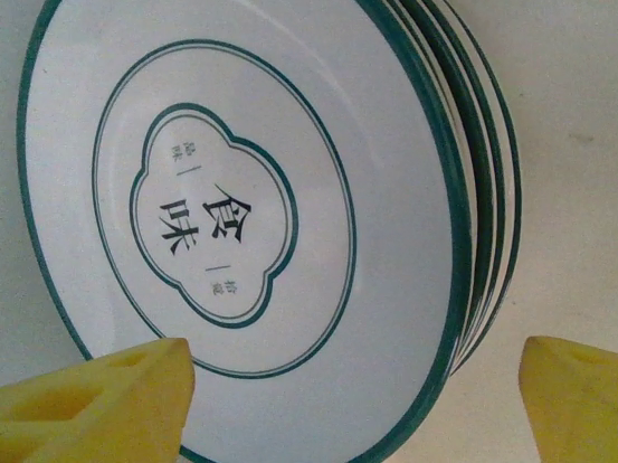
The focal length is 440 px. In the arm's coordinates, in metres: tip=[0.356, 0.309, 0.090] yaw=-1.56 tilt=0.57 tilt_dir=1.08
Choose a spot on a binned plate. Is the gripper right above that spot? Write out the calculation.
Binned plate: at (243, 178)
Where the gripper would land: (400, 318)
Offset right in the picture ~ -0.056 m
Offset up in the picture ~ 0.032 m
Picture right, in the arm's axes = (cos(yaw), sin(yaw)) = (cos(-1.56), sin(-1.56)) = (0.011, -1.000)
Picture up, in the arm's axes = (-sin(yaw), cos(yaw)) = (1.000, 0.011)
Move = offset right * picture right + offset up * picture up = -0.056 * (0.011, -1.000) + 0.032 * (1.000, 0.011) = (0.031, 0.056) m
Target = tip + move = (0.356, 0.309) + (0.031, 0.056) = (0.387, 0.365) m
Length of the move = sqrt(0.031**2 + 0.056**2) = 0.064 m
Lined up (within 0.02 m)? 0.064 >= 0.02, so no
